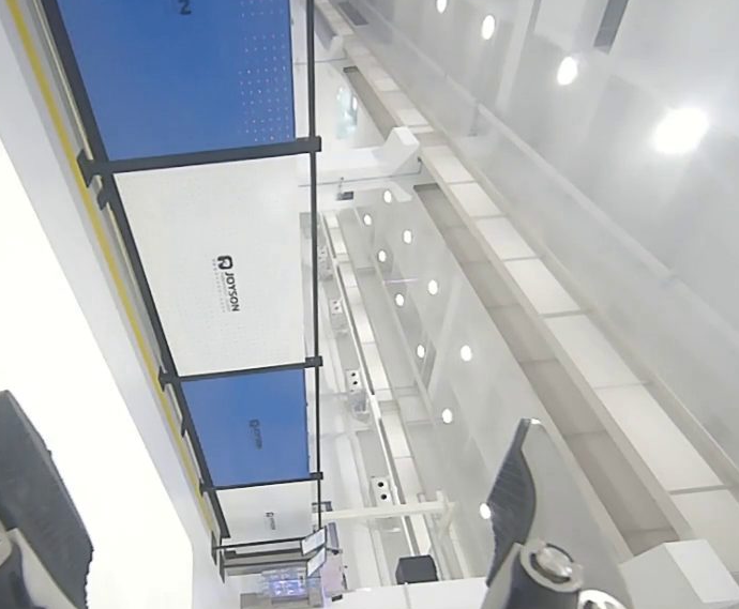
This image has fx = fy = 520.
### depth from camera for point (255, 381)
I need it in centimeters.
approximately 290.2cm

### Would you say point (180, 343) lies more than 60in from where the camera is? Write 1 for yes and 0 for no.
1

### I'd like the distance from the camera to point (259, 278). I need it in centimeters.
approximately 254.9cm

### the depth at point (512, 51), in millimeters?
approximately 5293mm

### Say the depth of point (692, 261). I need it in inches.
approximately 149.8in

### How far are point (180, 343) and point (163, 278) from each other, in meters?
approximately 0.416m

